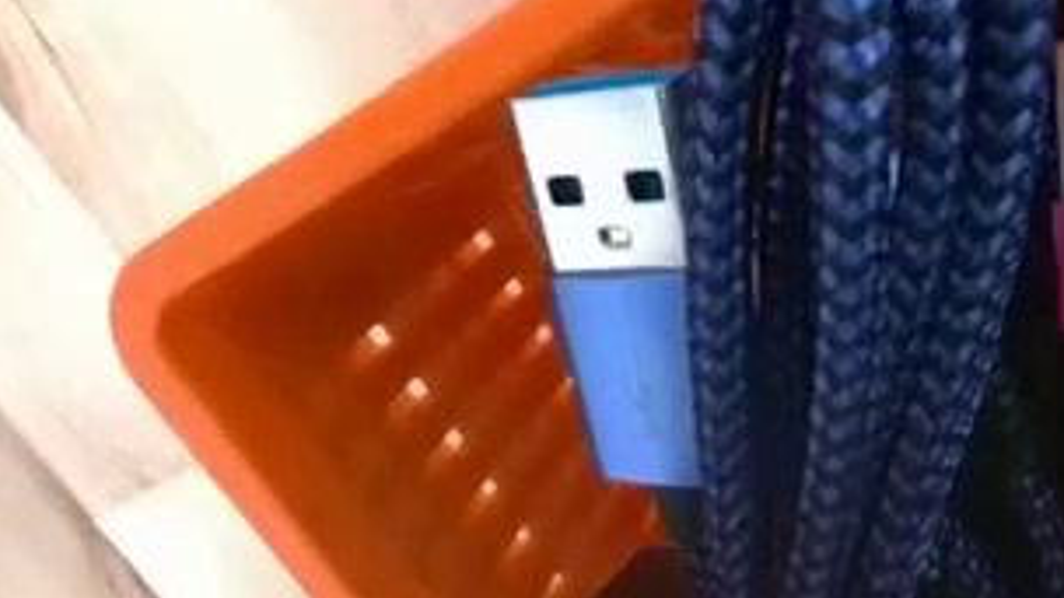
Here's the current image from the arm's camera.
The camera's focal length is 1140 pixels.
**Question:** Quick one: depth of the orange basket? No need to be exact.
**Answer:** 12 cm.

**Question:** Roughly how long would you say the blue USB plug is? No need to be exact.
**Answer:** 3 cm.

**Question:** Calculate the distance from the orange basket located at (341, 354) to the blue USB plug located at (600, 117). No need to be exact.
**Answer:** 5 cm.

